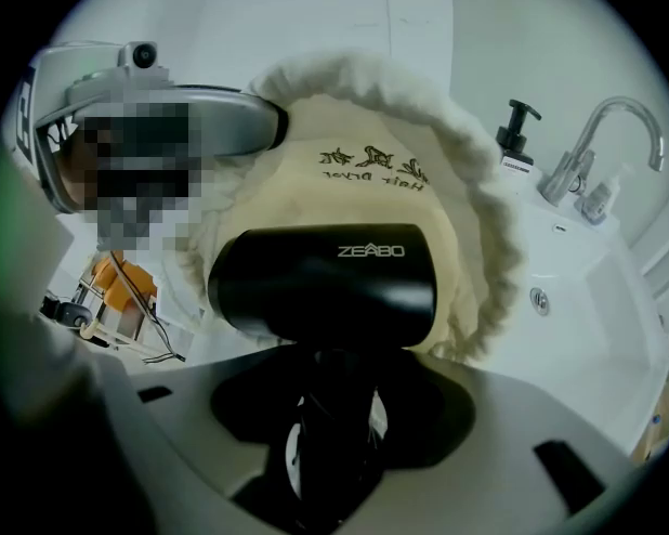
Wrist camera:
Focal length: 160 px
How far is the black plastic hair dryer at (324, 283) from me, looking through this camera in centimeters? -> ~8.0 cm
Say the depth of the spot at pixel (372, 289). Use centimeters. -> ~7.6 cm
Please tell me the depth of the spot at pixel (212, 283) as seen from the camera. Use centimeters. -> ~9.5 cm
Straight-line distance, the spot at pixel (406, 279) to the black plastic hair dryer at (324, 283) in centimeters? -> ~4.0 cm
